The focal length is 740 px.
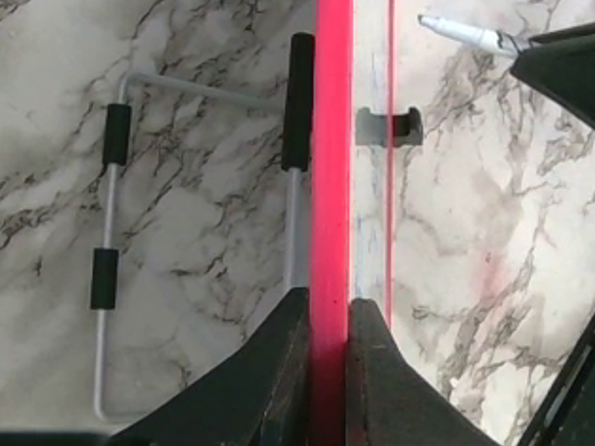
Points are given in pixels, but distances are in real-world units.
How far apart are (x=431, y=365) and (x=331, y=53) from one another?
1.101 feet

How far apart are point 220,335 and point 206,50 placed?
13.8 cm

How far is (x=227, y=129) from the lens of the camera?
0.37 metres

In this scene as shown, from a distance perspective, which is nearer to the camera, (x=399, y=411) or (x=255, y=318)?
(x=399, y=411)

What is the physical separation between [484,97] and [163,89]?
225 mm

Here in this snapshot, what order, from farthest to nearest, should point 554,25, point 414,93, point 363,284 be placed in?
point 554,25 > point 414,93 > point 363,284

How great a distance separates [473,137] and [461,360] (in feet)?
0.46

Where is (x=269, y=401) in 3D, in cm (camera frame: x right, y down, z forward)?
(-0.3, 2.2, 9.1)

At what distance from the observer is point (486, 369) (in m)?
0.46

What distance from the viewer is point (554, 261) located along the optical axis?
508 mm

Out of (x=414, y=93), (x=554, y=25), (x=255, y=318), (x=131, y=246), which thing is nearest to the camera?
(x=131, y=246)

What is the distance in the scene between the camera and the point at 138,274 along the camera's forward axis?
0.34m

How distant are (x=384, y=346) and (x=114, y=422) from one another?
24.3cm

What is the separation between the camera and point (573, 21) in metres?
0.54

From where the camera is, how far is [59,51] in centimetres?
32.4

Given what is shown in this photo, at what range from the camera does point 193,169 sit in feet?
1.17

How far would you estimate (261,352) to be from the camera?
10.8 cm

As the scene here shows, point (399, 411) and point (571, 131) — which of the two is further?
point (571, 131)

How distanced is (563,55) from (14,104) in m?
0.23

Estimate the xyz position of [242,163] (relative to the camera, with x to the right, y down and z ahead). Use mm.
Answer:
(-26, -29, 371)

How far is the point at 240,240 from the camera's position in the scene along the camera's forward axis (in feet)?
1.21

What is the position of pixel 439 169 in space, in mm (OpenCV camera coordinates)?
(87, -33, 449)

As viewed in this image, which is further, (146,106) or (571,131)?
(571,131)
